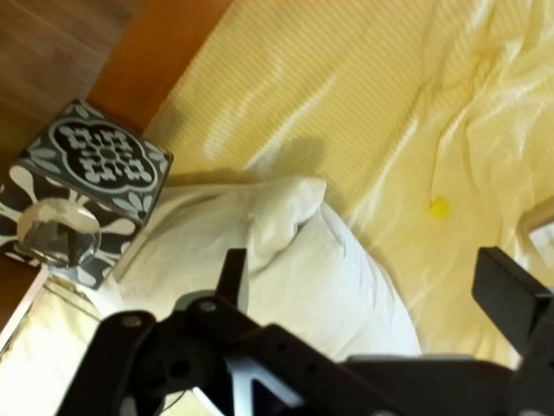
Question: How far off is the pillow located at 317,283 from the spot at 228,18? Write numbers in words.
Answer: Thirty-three centimetres

Question: How far off is the spot at 315,365 from the spot at 547,325? Write numbers in words.
Answer: Six centimetres

Question: How far off is the spot at 440,234 from the spot at 223,96? Write numbers in words.
Answer: Forty-one centimetres

Question: How far off is the spot at 377,175 from the spot at 73,385? Write numbers in words.
Answer: Fifty-seven centimetres

Question: Farther one, the spot at 228,18 or the spot at 315,365?
Answer: The spot at 228,18

